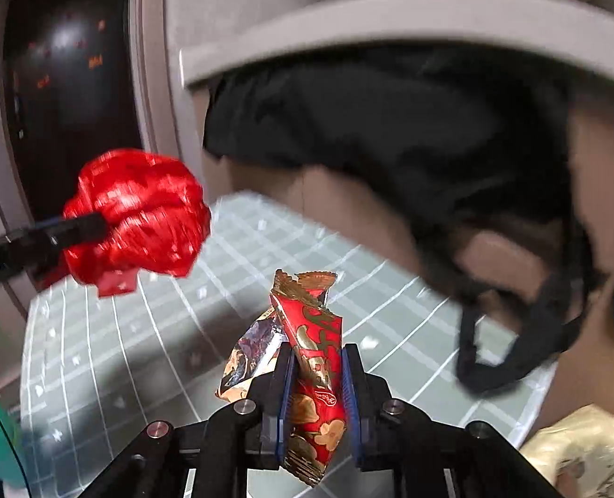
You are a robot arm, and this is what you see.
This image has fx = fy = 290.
Input: Distance of the surface at 537,433 from the lens? In cm, please. Answer in a sentence.
Output: The surface at 537,433 is at a depth of 15.2 cm.
Input: Along the camera's optical axis, how much farther is the surface at 332,78 than the surface at 498,421? In cm, please. Answer in a sentence.
Output: The distance from the camera to the surface at 332,78 minus the distance to the surface at 498,421 comes out to 13.5 cm.
Input: How far back from the lens is the surface at 299,319? In cm, please. Answer in a sentence.
Output: Measured from the camera, the surface at 299,319 is 11.6 cm away.
